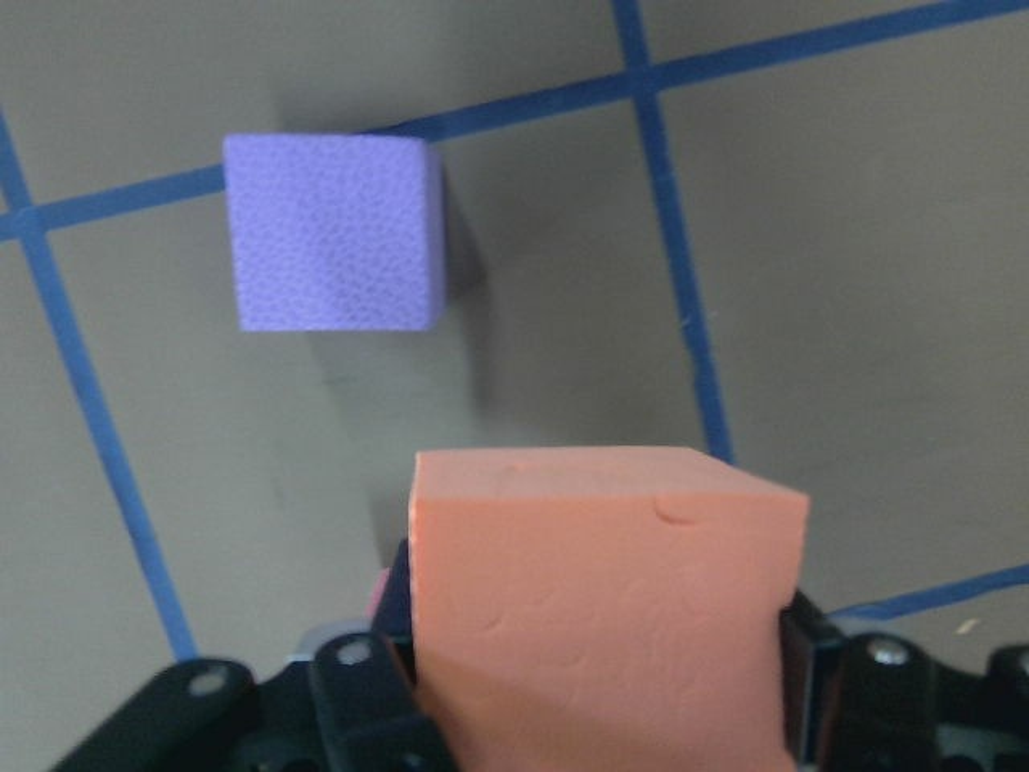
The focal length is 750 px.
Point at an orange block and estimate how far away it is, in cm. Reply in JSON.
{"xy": [602, 591], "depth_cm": 11.8}
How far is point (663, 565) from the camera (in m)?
0.119
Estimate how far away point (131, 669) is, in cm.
30.5
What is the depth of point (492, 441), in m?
0.299
